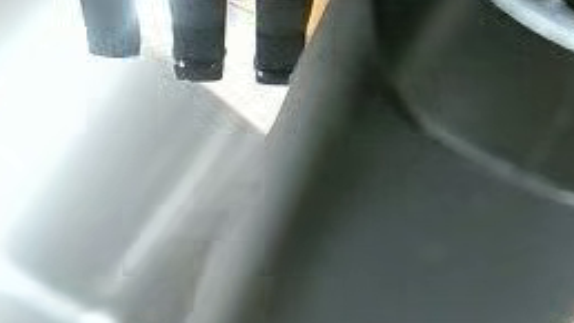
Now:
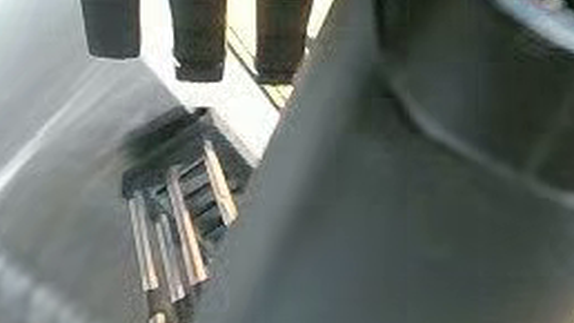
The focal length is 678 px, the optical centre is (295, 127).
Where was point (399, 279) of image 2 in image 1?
on the gripper
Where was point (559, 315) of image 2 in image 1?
on the gripper
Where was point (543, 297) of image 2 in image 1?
on the gripper
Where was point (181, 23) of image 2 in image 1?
on the gripper
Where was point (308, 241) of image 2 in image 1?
on the gripper
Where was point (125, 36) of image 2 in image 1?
on the gripper
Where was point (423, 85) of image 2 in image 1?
on the gripper
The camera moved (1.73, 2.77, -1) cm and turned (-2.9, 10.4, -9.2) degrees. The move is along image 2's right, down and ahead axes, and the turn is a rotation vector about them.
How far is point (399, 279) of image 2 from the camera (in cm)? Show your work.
Match in image 1: it moves with the camera, so can't triangulate
Depth ≈ 6.3 cm
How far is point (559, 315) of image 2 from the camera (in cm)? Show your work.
Match in image 1: it moves with the camera, so can't triangulate
Depth ≈ 6.5 cm
